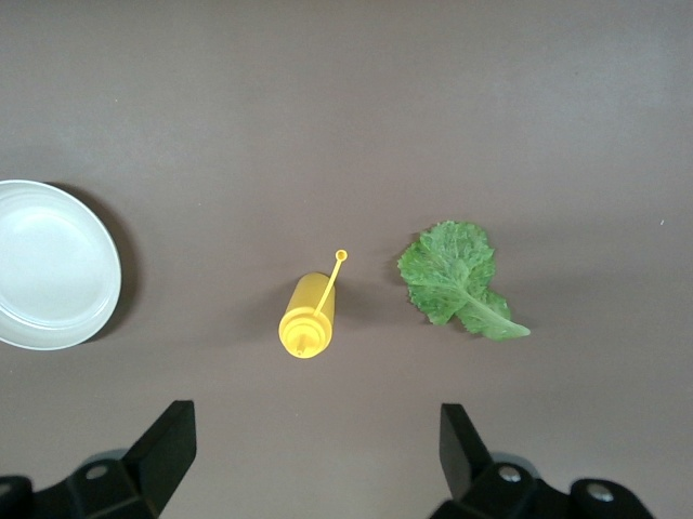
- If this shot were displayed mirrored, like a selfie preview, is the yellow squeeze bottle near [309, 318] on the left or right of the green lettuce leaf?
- Right.
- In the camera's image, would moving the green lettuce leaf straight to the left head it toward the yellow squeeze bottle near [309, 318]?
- Yes.
